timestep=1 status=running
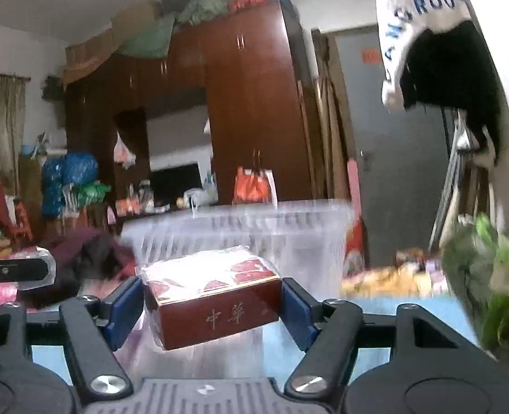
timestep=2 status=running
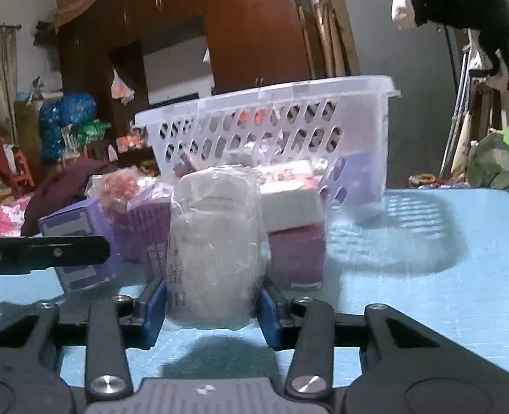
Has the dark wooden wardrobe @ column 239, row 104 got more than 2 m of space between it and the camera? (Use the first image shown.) Yes.
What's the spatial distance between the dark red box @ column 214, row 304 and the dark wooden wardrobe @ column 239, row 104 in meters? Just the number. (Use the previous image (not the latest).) 2.66
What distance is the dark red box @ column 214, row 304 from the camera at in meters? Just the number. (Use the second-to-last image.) 0.12
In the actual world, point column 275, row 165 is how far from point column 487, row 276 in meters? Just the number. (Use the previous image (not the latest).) 1.91
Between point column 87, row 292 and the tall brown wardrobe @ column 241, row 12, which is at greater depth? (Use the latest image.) tall brown wardrobe @ column 241, row 12
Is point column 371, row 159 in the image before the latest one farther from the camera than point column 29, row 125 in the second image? No.
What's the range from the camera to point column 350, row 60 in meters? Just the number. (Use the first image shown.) 2.55
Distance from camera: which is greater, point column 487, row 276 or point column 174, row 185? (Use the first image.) point column 174, row 185
